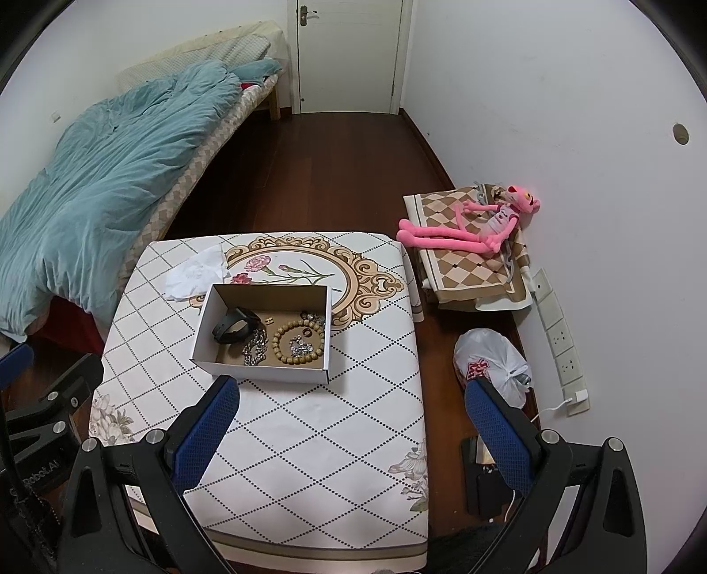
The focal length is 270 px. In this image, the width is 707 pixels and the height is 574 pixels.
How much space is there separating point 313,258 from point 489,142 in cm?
90.3

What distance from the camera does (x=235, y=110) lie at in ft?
3.149

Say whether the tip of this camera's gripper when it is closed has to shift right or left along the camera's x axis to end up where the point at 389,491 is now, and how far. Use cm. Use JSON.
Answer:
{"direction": "right", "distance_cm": 4.8}

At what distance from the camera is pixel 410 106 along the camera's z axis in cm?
173.0

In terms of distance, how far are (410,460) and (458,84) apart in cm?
148.8

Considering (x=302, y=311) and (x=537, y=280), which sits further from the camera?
(x=537, y=280)

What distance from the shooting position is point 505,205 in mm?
727

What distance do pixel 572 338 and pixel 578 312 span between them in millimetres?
75

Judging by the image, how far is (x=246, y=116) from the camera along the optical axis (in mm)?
1093

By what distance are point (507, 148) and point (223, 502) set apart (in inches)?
46.66

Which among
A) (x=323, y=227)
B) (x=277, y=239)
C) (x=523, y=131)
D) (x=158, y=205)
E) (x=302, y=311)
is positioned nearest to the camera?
(x=302, y=311)

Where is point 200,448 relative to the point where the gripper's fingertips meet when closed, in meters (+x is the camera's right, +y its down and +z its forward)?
(-0.051, 0.013, -0.059)

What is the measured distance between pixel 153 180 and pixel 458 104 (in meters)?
1.323

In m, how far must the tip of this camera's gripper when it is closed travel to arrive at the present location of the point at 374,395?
0.245

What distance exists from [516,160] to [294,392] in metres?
0.942

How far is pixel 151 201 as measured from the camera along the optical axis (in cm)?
51.0

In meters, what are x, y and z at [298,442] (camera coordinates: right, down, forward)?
(-0.069, 0.184, 0.315)

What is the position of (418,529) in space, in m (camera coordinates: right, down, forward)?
(0.087, 0.297, 0.252)

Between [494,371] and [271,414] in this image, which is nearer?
[271,414]

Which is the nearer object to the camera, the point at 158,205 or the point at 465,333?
the point at 158,205

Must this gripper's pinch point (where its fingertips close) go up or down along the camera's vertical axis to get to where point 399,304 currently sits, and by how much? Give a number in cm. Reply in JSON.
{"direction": "up", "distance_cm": 2.9}

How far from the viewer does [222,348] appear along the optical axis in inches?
14.82

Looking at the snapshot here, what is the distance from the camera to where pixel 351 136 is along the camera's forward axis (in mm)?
1661

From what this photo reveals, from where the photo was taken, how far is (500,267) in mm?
789

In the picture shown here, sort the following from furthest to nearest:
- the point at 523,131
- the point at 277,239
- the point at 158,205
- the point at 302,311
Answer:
1. the point at 523,131
2. the point at 158,205
3. the point at 277,239
4. the point at 302,311

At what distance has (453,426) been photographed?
720 millimetres

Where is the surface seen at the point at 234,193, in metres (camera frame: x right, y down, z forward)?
(-0.613, -0.563, 1.266)
